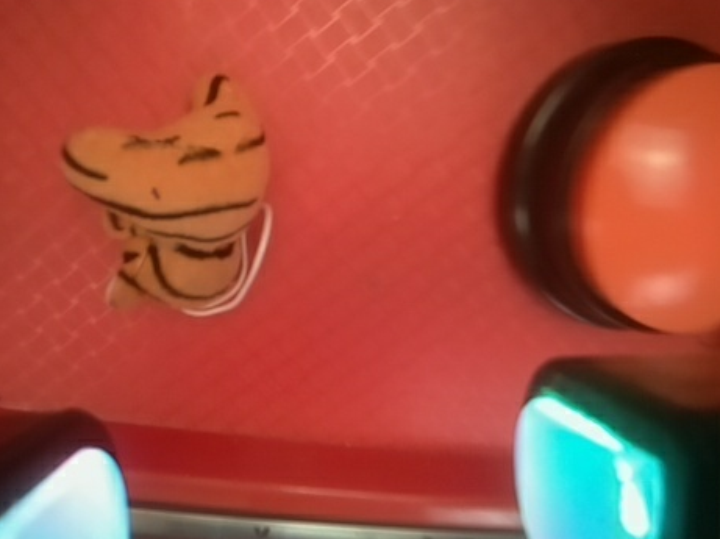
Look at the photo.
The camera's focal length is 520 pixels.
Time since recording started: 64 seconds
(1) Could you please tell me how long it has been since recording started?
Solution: It has been 64 seconds since recording started.
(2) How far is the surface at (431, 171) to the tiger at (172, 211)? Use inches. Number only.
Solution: 3.0
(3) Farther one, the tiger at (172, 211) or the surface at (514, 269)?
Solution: surface at (514, 269)
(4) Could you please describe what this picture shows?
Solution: A small orange plush toy with black stripes and a white string lies on a red surface, with a round orange dome in a black base to its right and two shiny gripper fingertips at the bottom edge.
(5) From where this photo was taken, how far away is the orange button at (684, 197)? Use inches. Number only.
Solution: 5.0
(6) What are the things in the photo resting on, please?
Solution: A red, partly textured surface.
